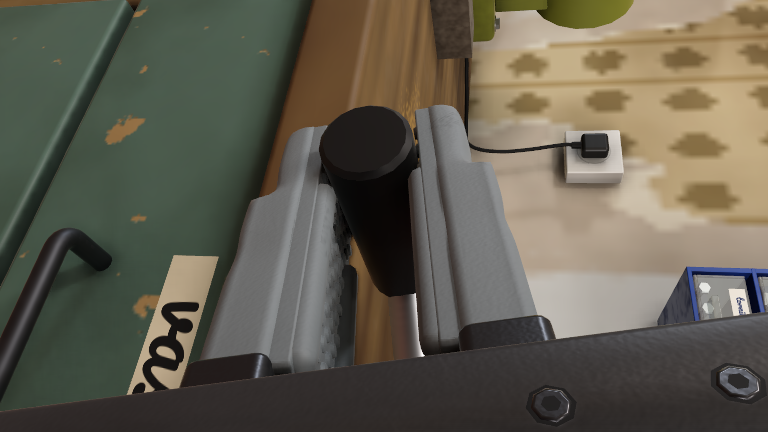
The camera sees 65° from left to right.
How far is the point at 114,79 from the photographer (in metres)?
0.377

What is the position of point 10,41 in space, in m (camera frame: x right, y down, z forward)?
(-0.259, -0.121, 0.418)

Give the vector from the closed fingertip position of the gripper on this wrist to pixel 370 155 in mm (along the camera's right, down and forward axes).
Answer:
(-2, 1, -31)

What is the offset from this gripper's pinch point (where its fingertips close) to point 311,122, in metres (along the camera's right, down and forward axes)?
(-0.035, -0.033, 0.142)

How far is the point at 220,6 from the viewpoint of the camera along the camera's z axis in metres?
0.398

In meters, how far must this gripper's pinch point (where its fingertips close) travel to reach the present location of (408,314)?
0.041

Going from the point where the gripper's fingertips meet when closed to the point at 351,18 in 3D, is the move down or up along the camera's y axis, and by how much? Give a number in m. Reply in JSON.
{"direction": "up", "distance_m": 0.096}

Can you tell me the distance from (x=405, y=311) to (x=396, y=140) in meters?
0.058

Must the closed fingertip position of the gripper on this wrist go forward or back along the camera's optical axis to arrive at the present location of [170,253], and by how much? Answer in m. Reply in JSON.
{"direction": "forward", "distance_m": 0.146}

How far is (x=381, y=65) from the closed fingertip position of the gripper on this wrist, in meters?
0.214

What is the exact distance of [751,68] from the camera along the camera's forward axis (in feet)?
3.317

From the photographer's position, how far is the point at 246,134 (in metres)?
0.333

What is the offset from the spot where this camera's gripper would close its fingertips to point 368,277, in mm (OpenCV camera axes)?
(-8, 46, 175)

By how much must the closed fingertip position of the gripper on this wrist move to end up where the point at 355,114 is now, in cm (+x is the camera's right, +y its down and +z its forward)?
(-0.5, -0.9, -2.5)

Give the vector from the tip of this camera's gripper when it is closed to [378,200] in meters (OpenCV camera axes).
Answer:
(-0.001, 0.010, -0.026)

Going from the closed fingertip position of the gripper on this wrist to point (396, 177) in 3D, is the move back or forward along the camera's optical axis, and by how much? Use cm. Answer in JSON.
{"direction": "back", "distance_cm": 3.0}

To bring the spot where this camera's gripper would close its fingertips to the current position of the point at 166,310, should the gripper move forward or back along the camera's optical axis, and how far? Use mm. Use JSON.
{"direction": "forward", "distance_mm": 128}

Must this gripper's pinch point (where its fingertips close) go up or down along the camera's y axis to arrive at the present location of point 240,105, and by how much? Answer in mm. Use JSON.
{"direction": "up", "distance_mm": 51}
